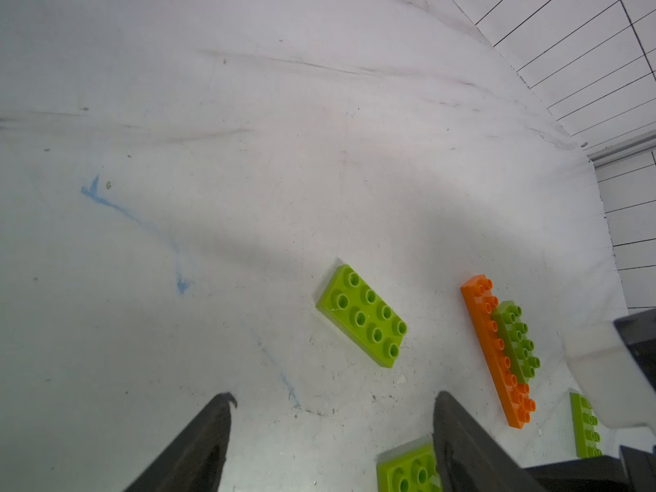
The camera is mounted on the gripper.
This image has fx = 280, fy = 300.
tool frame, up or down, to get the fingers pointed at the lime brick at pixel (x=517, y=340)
Down
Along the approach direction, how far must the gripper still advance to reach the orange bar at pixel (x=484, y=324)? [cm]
~13.0 cm
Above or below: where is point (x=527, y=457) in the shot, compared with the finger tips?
Below
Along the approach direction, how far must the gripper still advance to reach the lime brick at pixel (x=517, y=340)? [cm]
~12.6 cm
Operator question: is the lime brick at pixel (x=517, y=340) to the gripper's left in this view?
No
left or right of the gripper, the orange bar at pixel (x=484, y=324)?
Right
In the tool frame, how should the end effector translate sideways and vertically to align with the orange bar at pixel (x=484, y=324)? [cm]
15.0 cm to the right, 8.3 cm down
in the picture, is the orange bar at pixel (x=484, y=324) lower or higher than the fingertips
Higher
